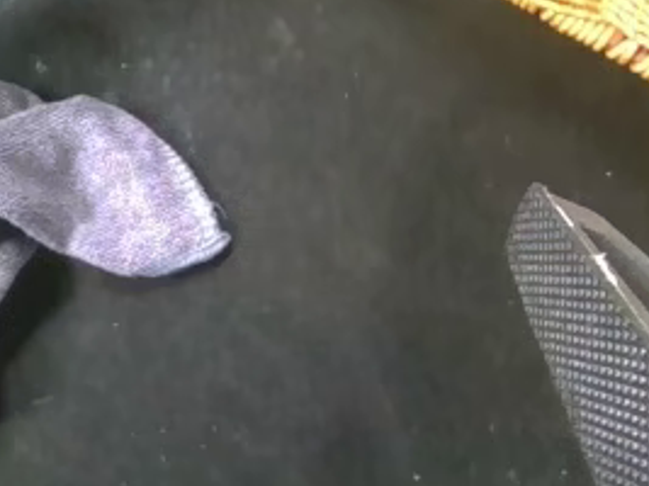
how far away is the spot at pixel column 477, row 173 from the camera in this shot Around 253 millimeters.
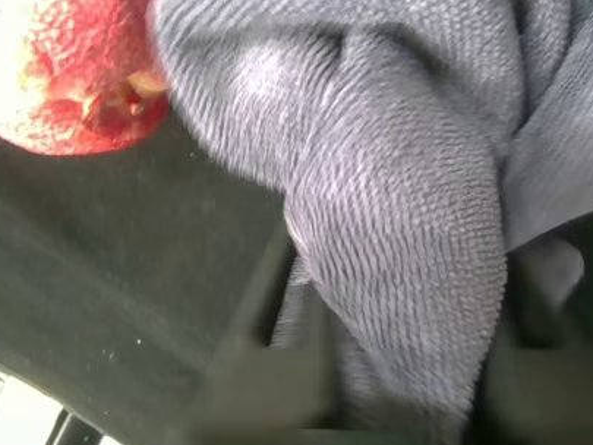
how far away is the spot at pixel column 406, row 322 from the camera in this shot Around 73 millimeters.
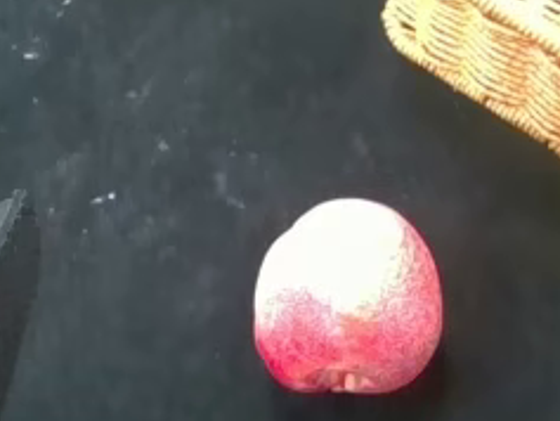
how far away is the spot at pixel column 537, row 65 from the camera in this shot Around 295 millimeters.
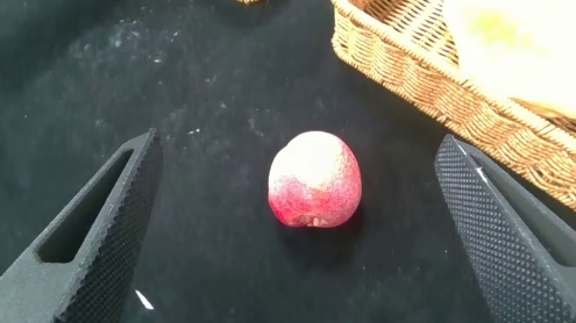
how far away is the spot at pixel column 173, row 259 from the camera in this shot Around 310 millimeters.
